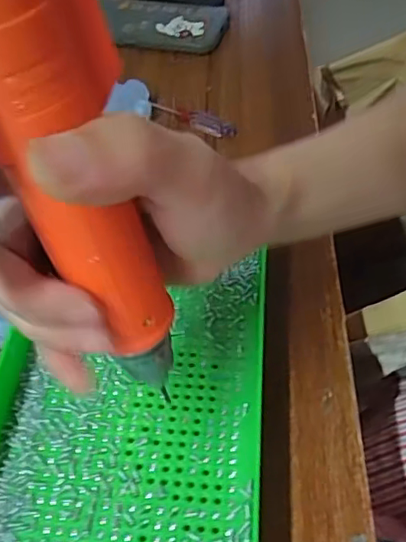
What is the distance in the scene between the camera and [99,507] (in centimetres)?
28.0

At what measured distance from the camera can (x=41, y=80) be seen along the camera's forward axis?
140 millimetres

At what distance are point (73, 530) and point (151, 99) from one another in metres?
0.365

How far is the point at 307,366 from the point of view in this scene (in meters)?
0.343

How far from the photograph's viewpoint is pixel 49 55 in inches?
5.46

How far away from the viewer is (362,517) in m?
0.284

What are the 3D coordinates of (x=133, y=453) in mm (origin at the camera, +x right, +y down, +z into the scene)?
(-38, 99, 298)

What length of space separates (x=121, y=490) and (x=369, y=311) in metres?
0.234

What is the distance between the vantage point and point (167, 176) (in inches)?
6.46

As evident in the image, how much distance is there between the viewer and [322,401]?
12.81 inches

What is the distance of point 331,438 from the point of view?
31.0cm

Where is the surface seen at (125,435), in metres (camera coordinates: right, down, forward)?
(-0.043, 0.091, 0.304)

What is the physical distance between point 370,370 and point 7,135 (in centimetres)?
35.7

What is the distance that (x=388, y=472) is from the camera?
15.88 inches

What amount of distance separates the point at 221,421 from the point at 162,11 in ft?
1.507

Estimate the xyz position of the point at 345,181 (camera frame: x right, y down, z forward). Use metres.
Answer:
(0.065, -0.040, 0.260)

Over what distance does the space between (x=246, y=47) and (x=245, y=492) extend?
0.429 m
